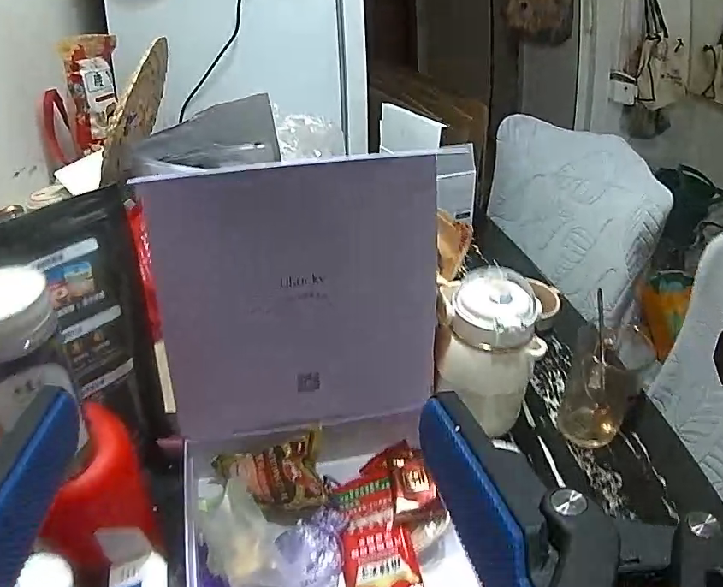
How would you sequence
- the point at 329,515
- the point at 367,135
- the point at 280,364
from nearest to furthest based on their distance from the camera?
1. the point at 329,515
2. the point at 280,364
3. the point at 367,135

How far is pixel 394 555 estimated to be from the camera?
1.193ft

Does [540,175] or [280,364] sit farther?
[540,175]

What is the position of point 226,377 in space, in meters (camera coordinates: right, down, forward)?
(-0.106, 0.068, 0.407)

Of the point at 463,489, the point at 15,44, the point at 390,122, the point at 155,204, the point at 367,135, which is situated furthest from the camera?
the point at 367,135

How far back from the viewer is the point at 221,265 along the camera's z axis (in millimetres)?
373

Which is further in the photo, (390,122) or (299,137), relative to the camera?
(390,122)

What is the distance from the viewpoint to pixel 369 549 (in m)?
0.371

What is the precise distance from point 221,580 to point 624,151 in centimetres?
78.1

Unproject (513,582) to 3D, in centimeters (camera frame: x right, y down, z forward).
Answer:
(2.6, 4.4, 7.1)

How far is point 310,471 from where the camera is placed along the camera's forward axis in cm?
41.9

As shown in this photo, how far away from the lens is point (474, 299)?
454 mm

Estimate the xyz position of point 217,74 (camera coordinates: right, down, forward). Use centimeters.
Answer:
(-26.5, -42.3, 91.9)

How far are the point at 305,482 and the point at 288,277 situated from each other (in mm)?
164

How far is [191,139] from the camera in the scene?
559 mm

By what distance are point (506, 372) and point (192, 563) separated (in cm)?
29.8

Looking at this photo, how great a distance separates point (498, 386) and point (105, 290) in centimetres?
33.6

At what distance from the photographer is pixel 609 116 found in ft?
6.069

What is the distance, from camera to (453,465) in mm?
99

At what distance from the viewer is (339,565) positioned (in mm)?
356

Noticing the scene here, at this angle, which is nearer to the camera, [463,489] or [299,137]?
[463,489]

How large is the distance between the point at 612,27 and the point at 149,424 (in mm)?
2047

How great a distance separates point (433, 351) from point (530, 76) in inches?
88.46
